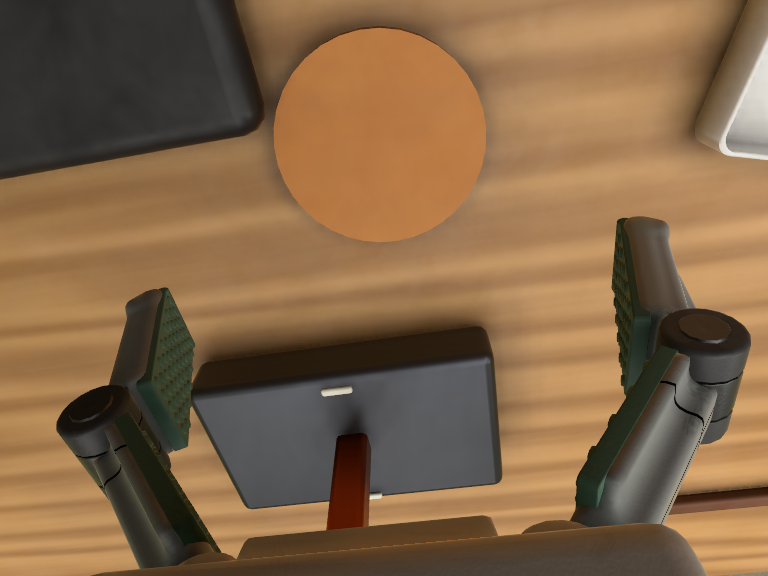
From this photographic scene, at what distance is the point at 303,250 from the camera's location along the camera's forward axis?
32.9 cm

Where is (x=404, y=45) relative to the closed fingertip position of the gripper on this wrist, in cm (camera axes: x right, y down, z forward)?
(0.9, -12.3, 9.3)

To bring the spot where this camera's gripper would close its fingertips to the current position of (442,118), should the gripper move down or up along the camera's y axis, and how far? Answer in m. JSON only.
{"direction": "up", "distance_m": 0.092}

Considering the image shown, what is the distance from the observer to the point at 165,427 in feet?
0.409

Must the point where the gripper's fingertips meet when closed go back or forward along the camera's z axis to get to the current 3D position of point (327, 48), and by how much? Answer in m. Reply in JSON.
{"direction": "forward", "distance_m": 0.094}

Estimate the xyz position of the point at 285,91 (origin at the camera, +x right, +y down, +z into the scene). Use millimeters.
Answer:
(-53, -105, 263)

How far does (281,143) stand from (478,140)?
0.111 meters

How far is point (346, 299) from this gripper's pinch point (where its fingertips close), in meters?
0.193

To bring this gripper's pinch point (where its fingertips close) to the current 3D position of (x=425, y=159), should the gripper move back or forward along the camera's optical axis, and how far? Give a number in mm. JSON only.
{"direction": "forward", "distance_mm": 124}

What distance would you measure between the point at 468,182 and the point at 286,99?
0.369ft

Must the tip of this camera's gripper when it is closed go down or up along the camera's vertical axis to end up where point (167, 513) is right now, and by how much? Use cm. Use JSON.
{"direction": "down", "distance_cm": 4.0}

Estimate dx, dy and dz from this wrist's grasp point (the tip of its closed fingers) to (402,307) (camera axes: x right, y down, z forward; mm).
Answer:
(12, 15, 194)

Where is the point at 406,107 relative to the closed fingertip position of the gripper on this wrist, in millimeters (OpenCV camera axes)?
(11, -97, 109)

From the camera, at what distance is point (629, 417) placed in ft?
0.278

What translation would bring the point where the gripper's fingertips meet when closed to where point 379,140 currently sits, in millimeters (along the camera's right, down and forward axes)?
(-4, -82, 118)

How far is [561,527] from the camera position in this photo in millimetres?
70

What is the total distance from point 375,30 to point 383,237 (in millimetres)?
116

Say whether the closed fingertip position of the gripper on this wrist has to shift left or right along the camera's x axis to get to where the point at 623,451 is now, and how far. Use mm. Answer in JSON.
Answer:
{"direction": "right", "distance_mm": 37}

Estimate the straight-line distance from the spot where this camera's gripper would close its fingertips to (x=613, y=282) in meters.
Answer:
0.070

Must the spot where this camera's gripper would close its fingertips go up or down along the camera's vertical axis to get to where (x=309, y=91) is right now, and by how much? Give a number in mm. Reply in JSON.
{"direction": "up", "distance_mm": 104}
